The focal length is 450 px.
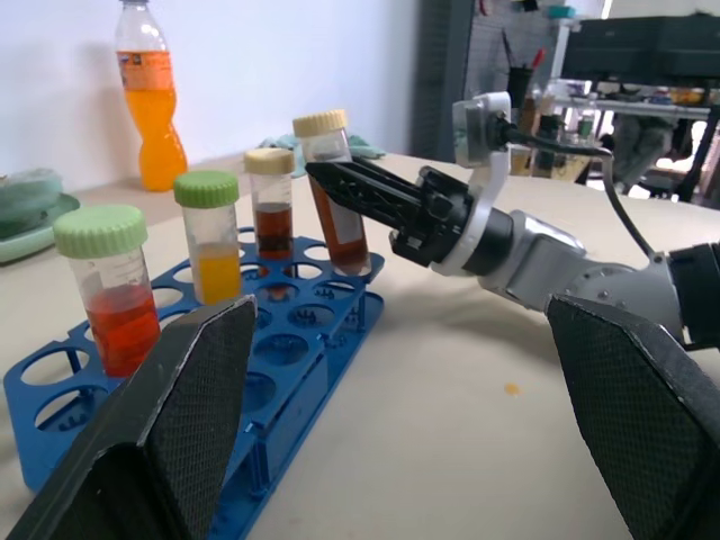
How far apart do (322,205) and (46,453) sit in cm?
19.1

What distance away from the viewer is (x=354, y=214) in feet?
0.951

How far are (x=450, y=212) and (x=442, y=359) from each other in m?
0.097

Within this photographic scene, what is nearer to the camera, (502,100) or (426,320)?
(502,100)

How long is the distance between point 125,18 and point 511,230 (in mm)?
521

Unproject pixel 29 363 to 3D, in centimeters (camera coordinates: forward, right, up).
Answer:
(21.0, -15.9, -4.3)

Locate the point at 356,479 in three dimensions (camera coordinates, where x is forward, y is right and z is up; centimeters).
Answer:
(20.9, -0.2, -9.7)

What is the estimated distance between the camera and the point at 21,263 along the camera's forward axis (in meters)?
0.407

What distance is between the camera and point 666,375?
2.53 inches

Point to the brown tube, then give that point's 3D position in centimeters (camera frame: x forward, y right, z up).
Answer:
(344, 239), at (29.5, -1.0, 2.4)

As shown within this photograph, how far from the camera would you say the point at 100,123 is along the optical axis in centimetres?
59.4

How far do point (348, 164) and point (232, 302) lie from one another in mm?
200

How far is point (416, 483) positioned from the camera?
0.208 metres

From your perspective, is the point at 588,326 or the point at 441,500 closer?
the point at 588,326

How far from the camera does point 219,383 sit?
7.9 cm

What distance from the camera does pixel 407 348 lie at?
30.2 centimetres

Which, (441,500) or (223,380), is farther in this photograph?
(441,500)

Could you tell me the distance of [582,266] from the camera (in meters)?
0.284
